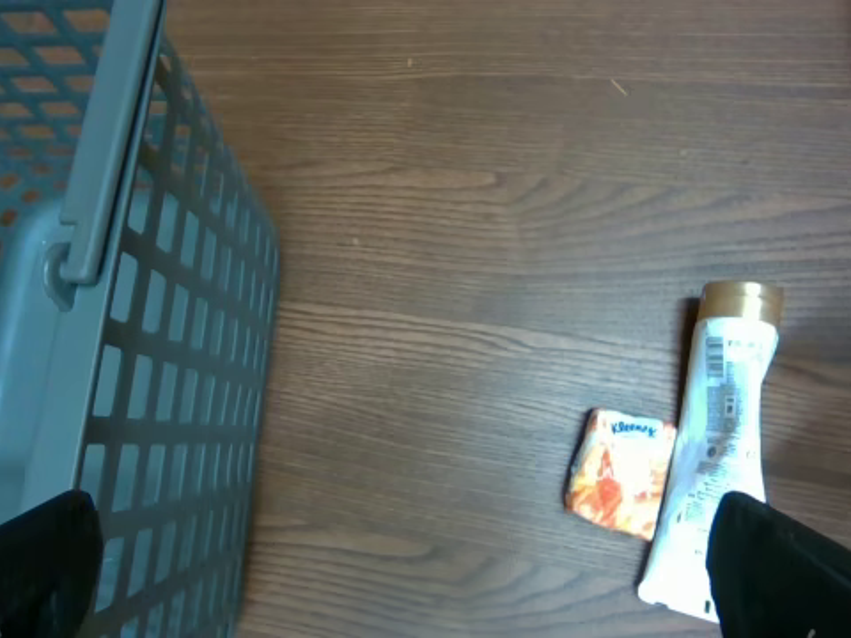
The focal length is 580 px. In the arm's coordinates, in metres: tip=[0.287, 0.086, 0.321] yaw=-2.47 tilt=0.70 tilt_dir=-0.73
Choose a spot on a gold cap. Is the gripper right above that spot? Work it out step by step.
Gold cap: pixel (745, 300)
Going straight down, the gripper lands at: (456, 475)
Gap right in the image ~ 0.183 m
Gap up in the image ~ 0.110 m
Image right, in the arm's axes = (cos(yaw), sin(yaw)) = (cos(-2.47), sin(-2.47)) = (-0.783, -0.622)
Image up, in the arm's axes = (-sin(yaw), cos(yaw)) = (0.622, -0.783)
Move = gap right * image right + gap up * image up = 0.183 * (-0.783, -0.622) + 0.110 * (0.622, -0.783) = (-0.075, -0.200) m
Target = tip + move = (0.287, 0.086) + (-0.075, -0.200) = (0.212, -0.114) m
Distance to move = sqrt((-0.075)**2 + (-0.200)**2) = 0.214 m
Lined up (within 0.02 m)? 0.214 >= 0.02, so no
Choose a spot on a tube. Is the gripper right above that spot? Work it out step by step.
Tube: pixel (715, 466)
Going straight down, the gripper lands at: (456, 475)
Gap right in the image ~ 0.159 m
Gap up in the image ~ 0.009 m
Image right, in the arm's axes = (cos(yaw), sin(yaw)) = (cos(-2.47), sin(-2.47)) = (-0.783, -0.622)
Image up, in the arm's axes = (-sin(yaw), cos(yaw)) = (0.622, -0.783)
Move = gap right * image right + gap up * image up = 0.159 * (-0.783, -0.622) + 0.009 * (0.622, -0.783) = (-0.119, -0.106) m
Target = tip + move = (0.287, 0.086) + (-0.119, -0.106) = (0.168, -0.020) m
Distance to move = sqrt((-0.119)**2 + (-0.106)**2) = 0.159 m
Lined up (within 0.02 m)? 0.159 >= 0.02, so no
